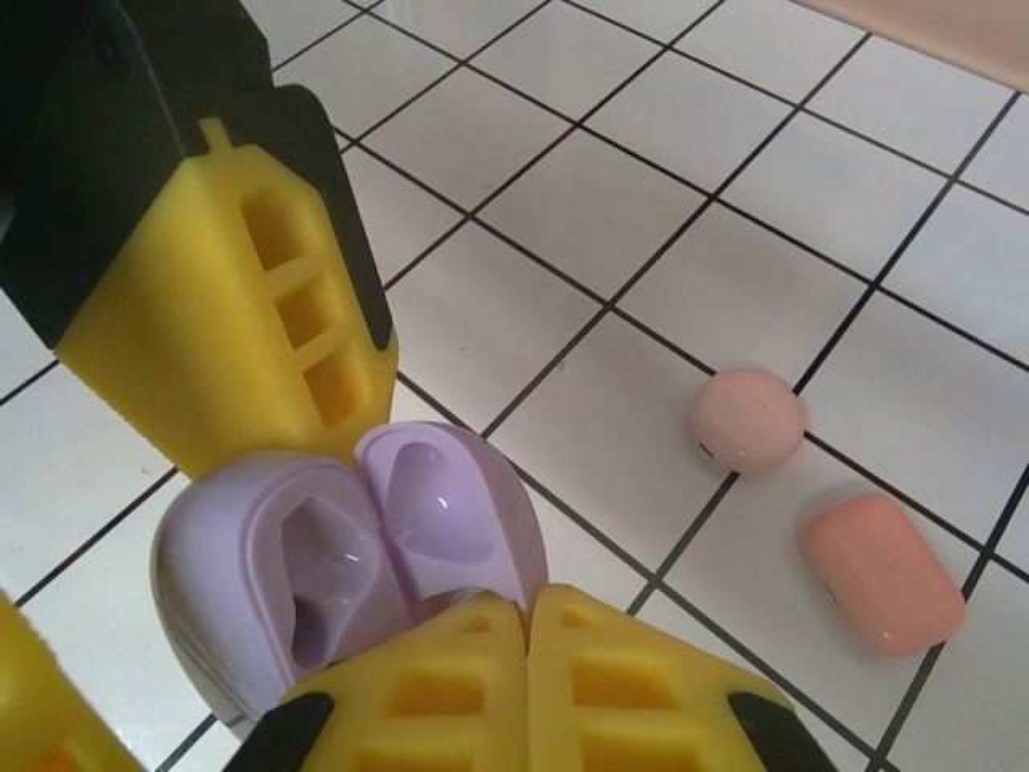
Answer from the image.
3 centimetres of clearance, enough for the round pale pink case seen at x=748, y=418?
No
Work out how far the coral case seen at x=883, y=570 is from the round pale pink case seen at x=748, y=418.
About 7.8 centimetres
